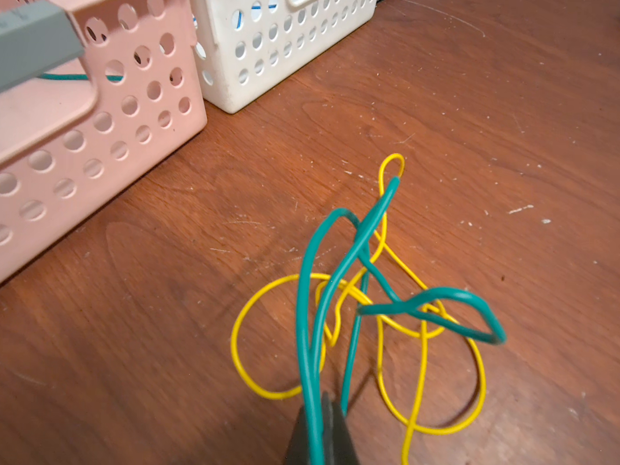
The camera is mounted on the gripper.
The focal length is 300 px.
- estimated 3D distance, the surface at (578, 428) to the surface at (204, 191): 0.206 meters
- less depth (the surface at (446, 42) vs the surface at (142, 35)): the surface at (142, 35)
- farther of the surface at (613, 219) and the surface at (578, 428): the surface at (613, 219)
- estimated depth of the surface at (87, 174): 0.145 meters
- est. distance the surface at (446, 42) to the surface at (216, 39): 0.221 meters
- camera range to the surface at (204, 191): 0.173 meters
